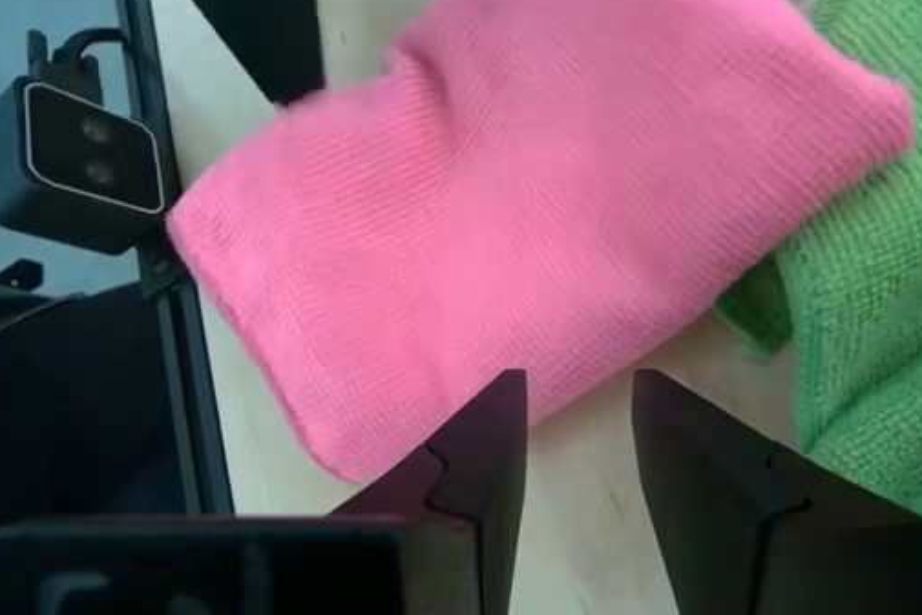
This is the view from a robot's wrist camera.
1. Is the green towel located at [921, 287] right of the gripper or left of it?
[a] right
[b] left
a
